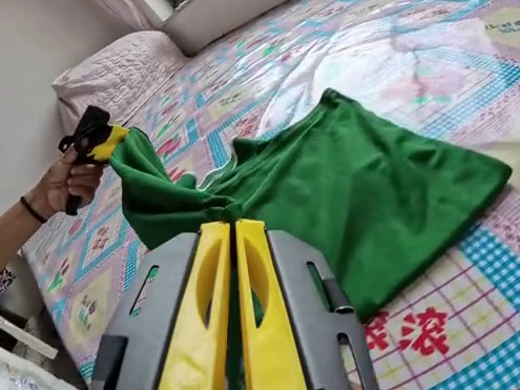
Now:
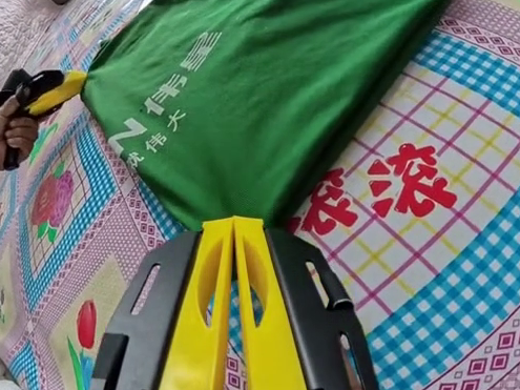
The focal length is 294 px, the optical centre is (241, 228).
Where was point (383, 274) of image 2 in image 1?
[392, 384]
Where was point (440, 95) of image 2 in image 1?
[464, 277]
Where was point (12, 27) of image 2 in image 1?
[140, 66]
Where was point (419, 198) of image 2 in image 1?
[427, 344]
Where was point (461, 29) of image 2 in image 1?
[499, 225]
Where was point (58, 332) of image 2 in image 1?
hidden
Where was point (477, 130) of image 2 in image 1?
[478, 308]
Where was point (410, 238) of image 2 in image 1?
[414, 366]
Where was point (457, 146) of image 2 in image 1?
[461, 316]
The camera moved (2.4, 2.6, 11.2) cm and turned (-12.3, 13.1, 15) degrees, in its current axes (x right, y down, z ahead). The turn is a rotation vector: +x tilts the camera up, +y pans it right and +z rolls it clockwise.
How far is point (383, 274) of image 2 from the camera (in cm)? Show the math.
In image 1: (392, 384)
Lens distortion: too large to triangulate
Depth ≈ 13.5 cm
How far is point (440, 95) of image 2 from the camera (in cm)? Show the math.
In image 1: (464, 277)
Lens distortion: too large to triangulate
Depth ≈ 13.9 cm
